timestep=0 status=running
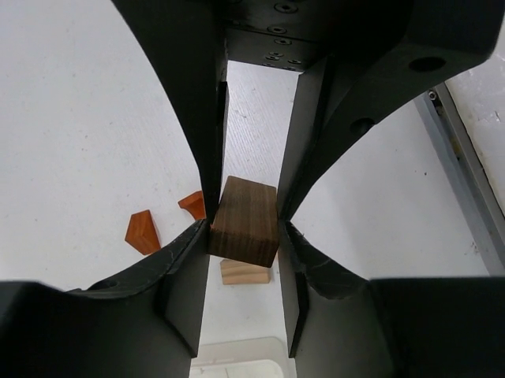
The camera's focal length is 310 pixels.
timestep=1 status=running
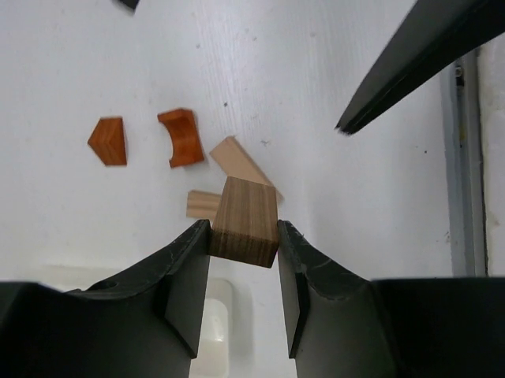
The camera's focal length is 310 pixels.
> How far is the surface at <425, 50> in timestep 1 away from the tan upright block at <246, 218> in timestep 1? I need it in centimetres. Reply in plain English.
They're about 9.4 cm apart.
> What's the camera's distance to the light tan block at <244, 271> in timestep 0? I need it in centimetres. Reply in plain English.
It's roughly 37.6 cm from the lens.
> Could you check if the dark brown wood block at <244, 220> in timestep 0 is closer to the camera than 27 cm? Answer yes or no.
yes
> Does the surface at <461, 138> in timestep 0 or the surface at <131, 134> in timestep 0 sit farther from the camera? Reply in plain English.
That would be the surface at <131, 134> in timestep 0.
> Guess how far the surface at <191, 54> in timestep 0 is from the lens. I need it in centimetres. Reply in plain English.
The depth is 7.9 cm.
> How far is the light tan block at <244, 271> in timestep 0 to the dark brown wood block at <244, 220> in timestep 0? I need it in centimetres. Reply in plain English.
About 24.6 cm.
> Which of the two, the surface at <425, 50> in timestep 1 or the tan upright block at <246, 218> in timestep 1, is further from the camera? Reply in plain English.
The tan upright block at <246, 218> in timestep 1 is the more distant one.
